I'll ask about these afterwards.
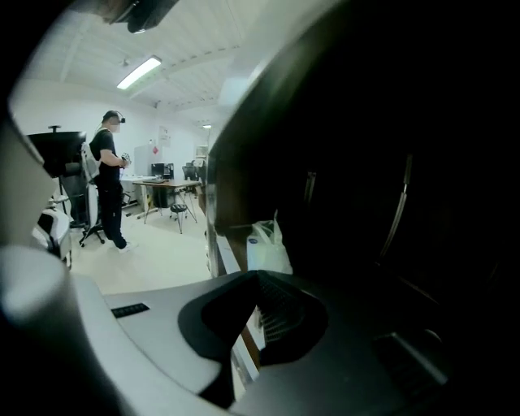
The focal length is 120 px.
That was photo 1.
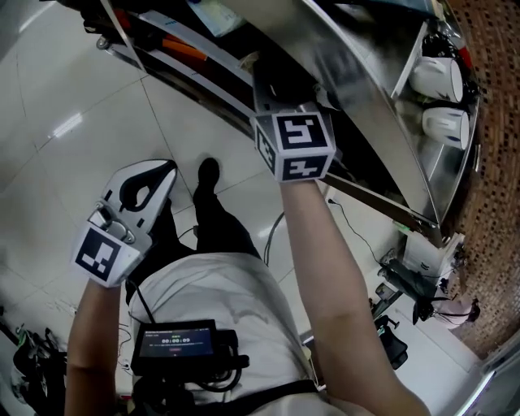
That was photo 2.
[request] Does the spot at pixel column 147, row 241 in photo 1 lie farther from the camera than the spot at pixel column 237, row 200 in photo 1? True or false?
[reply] true
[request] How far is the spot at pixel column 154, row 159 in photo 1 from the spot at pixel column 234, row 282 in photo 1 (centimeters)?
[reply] Somewhere around 379.5 centimeters.
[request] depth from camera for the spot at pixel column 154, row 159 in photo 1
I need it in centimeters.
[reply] Somewhere near 245.5 centimeters.
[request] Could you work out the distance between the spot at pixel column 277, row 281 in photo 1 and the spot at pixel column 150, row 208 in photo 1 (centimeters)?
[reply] They're about 325.4 centimeters apart.
